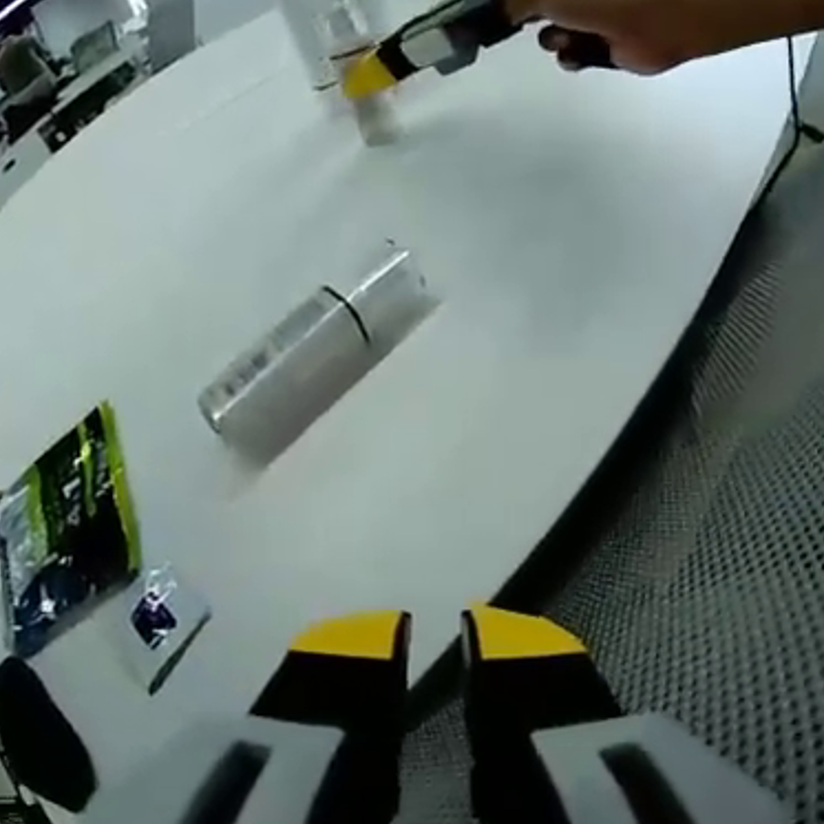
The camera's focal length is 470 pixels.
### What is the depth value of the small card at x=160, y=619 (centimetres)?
17.1 centimetres

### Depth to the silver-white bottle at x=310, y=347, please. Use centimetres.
20.0 centimetres

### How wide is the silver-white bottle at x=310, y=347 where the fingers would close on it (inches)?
1.8 inches

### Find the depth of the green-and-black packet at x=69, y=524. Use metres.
0.198 metres

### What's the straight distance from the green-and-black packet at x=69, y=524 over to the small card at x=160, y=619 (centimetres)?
9.2 centimetres

